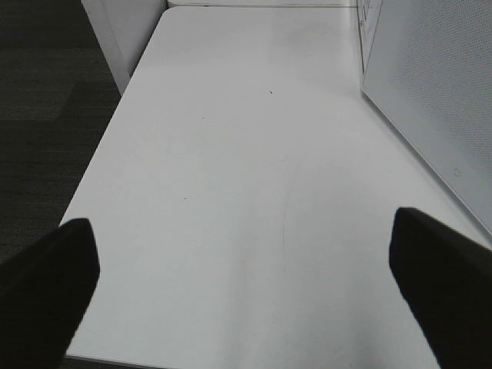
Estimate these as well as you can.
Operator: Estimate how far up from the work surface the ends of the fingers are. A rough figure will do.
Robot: 24 cm
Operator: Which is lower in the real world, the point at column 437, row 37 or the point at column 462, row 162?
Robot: the point at column 462, row 162
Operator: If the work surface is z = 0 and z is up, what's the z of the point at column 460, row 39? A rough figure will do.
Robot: 15 cm
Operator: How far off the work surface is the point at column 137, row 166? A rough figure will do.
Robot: 0 cm
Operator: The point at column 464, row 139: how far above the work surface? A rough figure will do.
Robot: 7 cm
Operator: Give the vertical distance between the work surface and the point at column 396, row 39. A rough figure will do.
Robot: 10 cm
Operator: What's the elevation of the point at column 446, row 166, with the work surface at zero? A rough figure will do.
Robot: 3 cm
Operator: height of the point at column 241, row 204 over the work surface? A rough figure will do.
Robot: 0 cm
